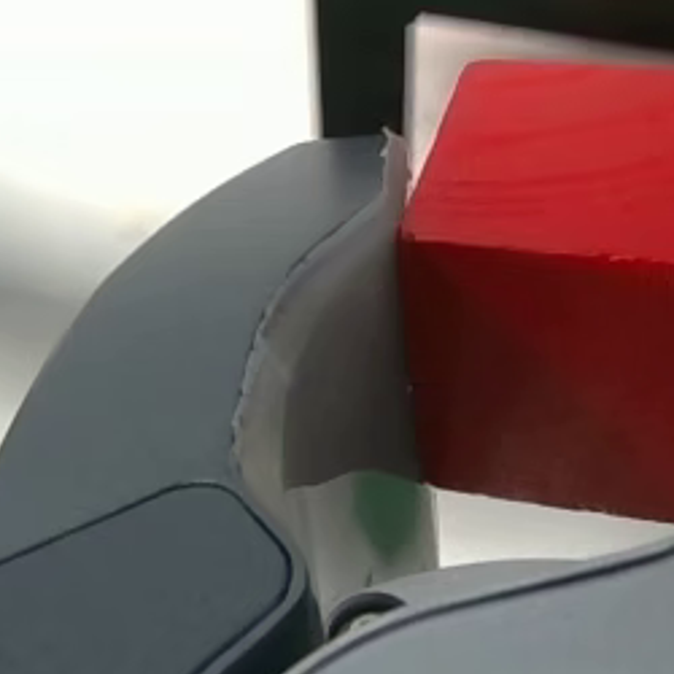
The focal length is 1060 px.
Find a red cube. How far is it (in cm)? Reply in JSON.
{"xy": [597, 235], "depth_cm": 10.7}
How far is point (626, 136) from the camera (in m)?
0.12
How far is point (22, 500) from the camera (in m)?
0.08
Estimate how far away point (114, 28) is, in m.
0.19
